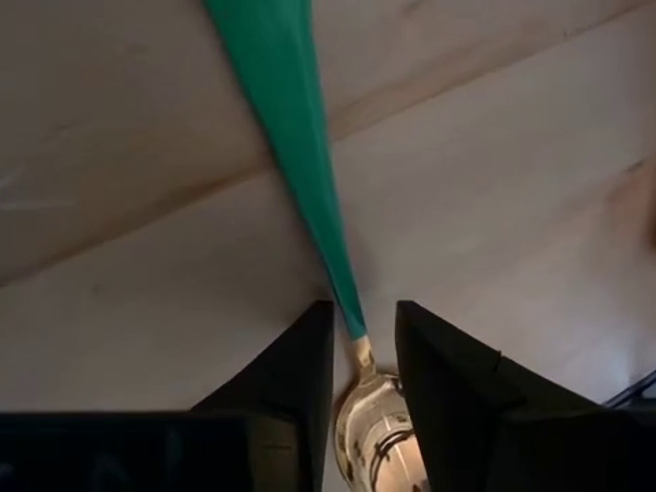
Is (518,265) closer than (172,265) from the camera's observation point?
No

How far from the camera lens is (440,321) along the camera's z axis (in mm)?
92

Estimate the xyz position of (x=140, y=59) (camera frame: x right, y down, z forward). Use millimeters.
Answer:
(-29, -29, 68)

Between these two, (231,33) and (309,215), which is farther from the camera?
(309,215)

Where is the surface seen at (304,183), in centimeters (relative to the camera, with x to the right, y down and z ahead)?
(-0.5, -1.3, 9.1)

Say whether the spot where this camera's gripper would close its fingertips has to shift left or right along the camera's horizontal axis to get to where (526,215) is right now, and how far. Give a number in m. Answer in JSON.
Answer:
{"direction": "right", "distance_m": 0.050}

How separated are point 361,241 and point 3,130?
73 mm

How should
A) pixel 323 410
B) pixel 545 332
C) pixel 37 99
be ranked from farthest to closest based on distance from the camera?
pixel 545 332, pixel 323 410, pixel 37 99

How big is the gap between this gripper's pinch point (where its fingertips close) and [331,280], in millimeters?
14

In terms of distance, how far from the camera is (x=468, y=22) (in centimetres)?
9.1

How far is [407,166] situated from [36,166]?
73 millimetres

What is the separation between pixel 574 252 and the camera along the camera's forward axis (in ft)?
0.508

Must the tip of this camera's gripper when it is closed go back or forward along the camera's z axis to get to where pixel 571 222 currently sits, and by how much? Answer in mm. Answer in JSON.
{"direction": "forward", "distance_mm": 36}

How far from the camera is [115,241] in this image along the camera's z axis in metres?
0.082

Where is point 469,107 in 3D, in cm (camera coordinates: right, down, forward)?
(3.3, -3.2, 10.2)

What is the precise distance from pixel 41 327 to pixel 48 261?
1.5 centimetres

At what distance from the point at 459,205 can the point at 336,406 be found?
68mm

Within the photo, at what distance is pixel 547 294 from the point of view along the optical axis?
16.2 centimetres

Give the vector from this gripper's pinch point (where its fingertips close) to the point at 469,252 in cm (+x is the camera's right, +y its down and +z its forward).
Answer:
(3.2, -1.8, 2.0)

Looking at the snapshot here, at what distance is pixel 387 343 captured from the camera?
0.132 m

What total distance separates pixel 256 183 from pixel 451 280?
7.2 centimetres

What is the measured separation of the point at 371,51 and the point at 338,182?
0.027 metres

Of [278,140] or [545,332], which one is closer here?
[278,140]

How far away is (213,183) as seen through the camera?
0.084 m

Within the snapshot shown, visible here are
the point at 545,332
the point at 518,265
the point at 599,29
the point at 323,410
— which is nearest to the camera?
the point at 323,410

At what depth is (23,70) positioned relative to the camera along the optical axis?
0.205 ft

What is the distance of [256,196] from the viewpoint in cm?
9.0
